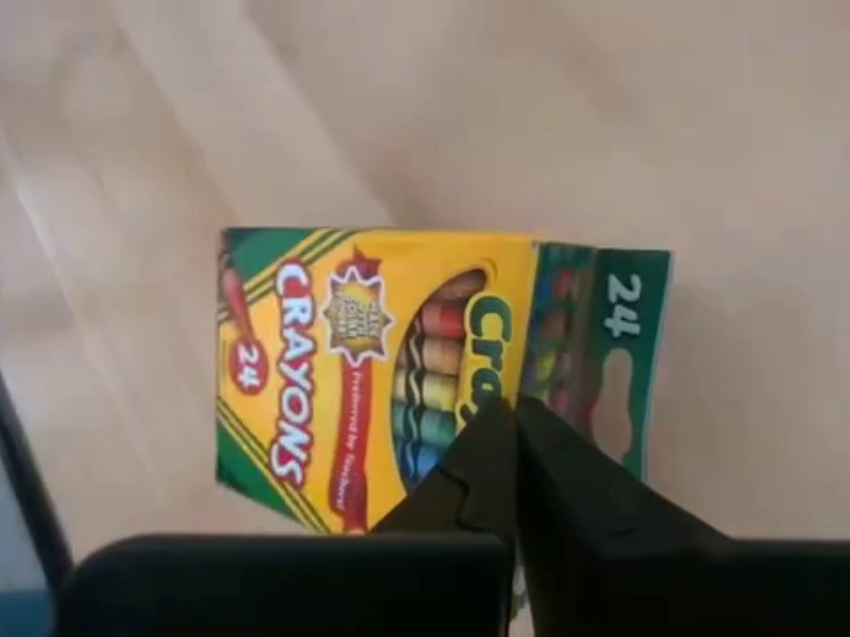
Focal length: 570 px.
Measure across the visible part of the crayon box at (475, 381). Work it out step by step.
Real span ≈ 10.5 cm
Edge pixels: (218, 378), (650, 384)
Span in the image = sqrt((650 - 218)^2 + (384 - 378)^2) = 432 px
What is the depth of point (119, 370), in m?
0.22
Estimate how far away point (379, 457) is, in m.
0.12
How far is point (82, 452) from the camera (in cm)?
23.1
